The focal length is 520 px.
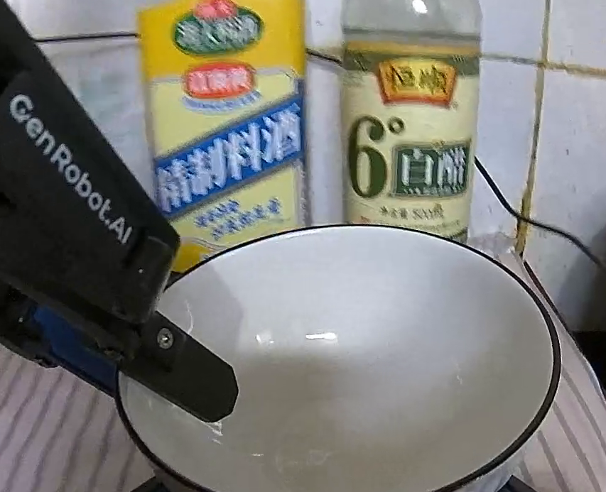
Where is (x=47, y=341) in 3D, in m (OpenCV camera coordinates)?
(-0.071, 0.024, 0.134)

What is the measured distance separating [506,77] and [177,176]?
0.611ft

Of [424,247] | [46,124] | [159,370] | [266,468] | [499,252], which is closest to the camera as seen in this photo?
[46,124]

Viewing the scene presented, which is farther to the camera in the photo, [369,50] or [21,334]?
[369,50]

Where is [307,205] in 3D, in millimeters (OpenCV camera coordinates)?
(2, -19, 249)

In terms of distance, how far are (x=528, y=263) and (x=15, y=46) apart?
30.9cm

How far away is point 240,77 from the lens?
214mm

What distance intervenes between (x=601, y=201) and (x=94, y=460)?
32.2 cm

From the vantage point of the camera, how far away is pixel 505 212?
31.0 centimetres

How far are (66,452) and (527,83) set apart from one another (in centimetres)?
29.9

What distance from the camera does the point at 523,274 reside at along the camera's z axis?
30.2cm

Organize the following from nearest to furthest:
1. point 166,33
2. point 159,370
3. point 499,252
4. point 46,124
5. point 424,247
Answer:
point 46,124 → point 159,370 → point 424,247 → point 166,33 → point 499,252

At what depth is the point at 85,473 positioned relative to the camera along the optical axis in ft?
0.59

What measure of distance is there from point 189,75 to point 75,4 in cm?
11.5

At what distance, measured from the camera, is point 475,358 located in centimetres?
14.7

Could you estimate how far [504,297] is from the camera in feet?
0.47

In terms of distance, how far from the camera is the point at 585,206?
306 mm

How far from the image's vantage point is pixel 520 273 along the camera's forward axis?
0.30 meters

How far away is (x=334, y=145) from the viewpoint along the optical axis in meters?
0.27

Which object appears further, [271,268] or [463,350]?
[271,268]

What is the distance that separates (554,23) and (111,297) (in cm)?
28.0

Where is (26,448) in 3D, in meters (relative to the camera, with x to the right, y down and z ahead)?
(-0.120, 0.080, 0.192)

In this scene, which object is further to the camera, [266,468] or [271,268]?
[271,268]
